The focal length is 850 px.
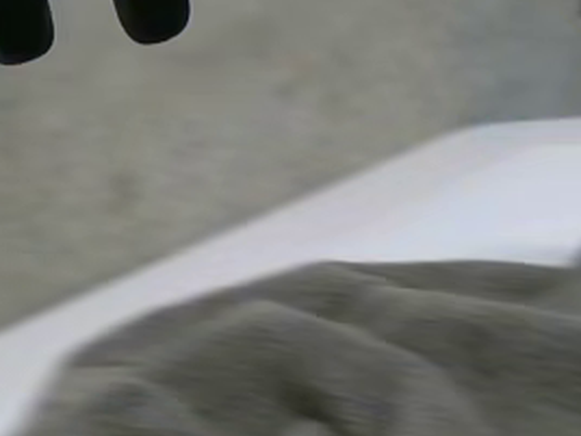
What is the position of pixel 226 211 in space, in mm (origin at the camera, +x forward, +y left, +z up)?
(800, 61, 6)

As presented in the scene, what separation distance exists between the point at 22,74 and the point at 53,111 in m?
0.038

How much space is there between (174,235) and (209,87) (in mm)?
140

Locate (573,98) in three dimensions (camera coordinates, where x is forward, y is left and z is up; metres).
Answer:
(1.145, -0.373, 0.158)

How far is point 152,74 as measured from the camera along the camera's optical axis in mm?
746

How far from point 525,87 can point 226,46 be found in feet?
1.492

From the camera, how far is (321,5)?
0.867 m

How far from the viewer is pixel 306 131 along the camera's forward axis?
0.860m

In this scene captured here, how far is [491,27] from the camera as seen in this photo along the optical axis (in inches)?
40.64

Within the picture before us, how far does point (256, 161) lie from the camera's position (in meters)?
0.823

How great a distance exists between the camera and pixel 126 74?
0.730 metres

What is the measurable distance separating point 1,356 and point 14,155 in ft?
0.541

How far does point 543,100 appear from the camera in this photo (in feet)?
3.622

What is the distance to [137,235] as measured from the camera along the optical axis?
2.432 ft

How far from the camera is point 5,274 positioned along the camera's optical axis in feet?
2.189

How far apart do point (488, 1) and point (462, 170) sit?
1.046 ft

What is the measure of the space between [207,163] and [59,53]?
17.0cm

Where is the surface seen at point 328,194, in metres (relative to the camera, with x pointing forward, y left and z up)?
(0.839, -0.036, 0.023)
